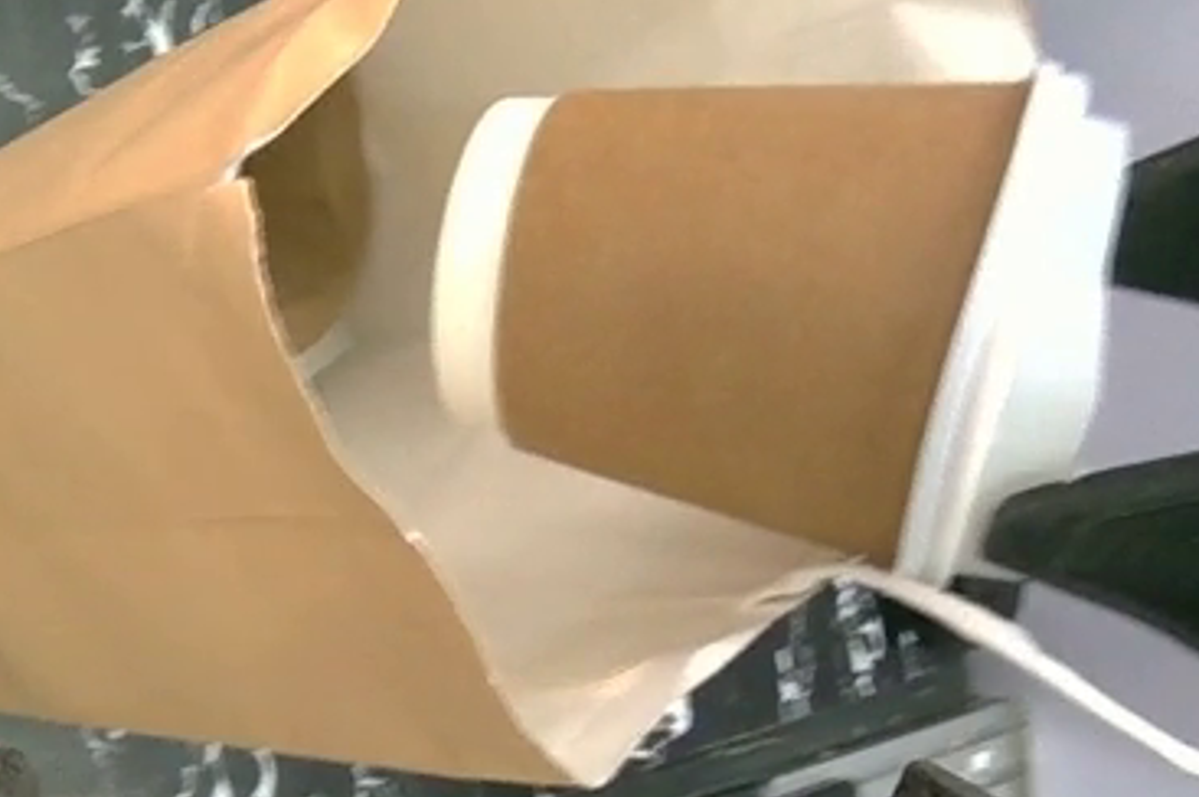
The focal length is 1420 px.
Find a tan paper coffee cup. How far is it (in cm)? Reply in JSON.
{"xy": [713, 240], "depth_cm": 22.2}
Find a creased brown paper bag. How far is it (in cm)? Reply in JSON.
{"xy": [145, 534], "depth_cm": 25.4}
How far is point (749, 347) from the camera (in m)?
0.222
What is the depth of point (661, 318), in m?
0.227
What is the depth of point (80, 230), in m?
0.210
